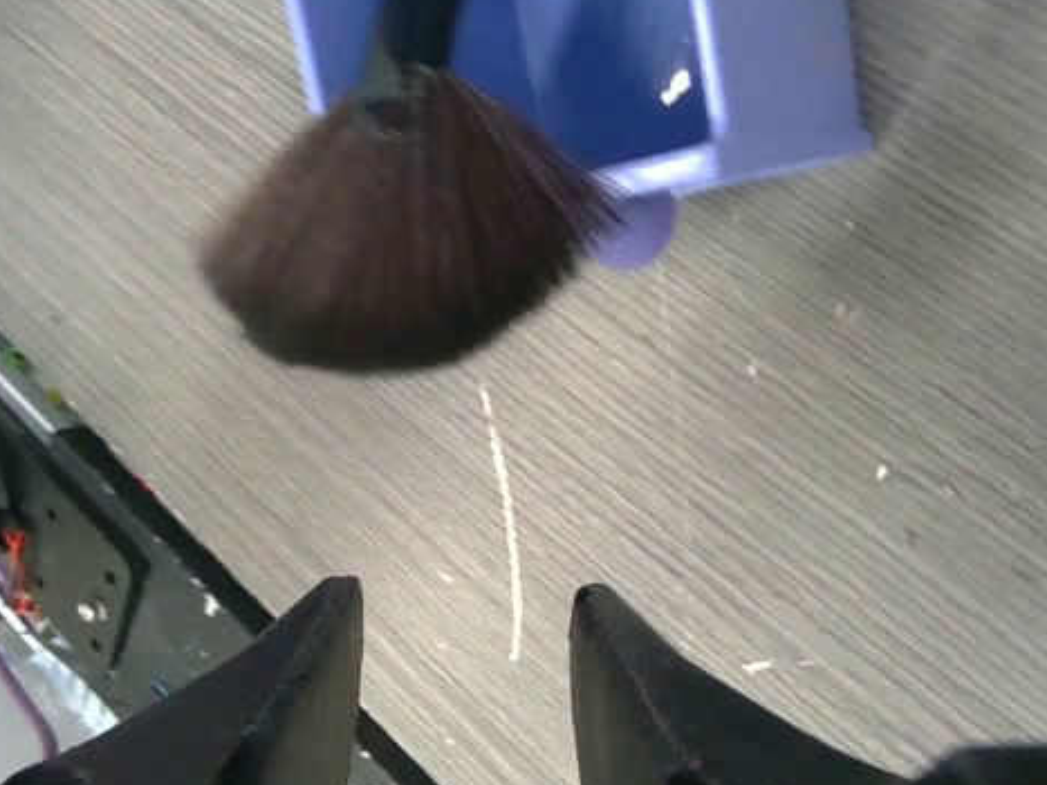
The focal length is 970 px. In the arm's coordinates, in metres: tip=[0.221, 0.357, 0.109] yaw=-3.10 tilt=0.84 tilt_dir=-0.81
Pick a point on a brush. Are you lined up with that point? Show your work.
Brush: at (422, 216)
Where the gripper would land if lowered vertically: (711, 470)
Offset right in the image ~ -0.010 m
Offset up in the image ~ 0.057 m
Image right, in the arm's axes = (cos(yaw), sin(yaw)) = (cos(-3.10), sin(-3.10)) = (-0.999, -0.042)
Image up, in the arm's axes = (-sin(yaw), cos(yaw)) = (0.042, -0.999)
Move = offset right * image right + offset up * image up = -0.010 * (-0.999, -0.042) + 0.057 * (0.042, -0.999) = (0.012, -0.057) m
Goal = tip + move = (0.221, 0.357) + (0.012, -0.057) = (0.233, 0.300) m
Length of the move = sqrt(0.012**2 + (-0.057)**2) = 0.058 m
Lined up (within 0.02 m)? 0.058 >= 0.02, so no
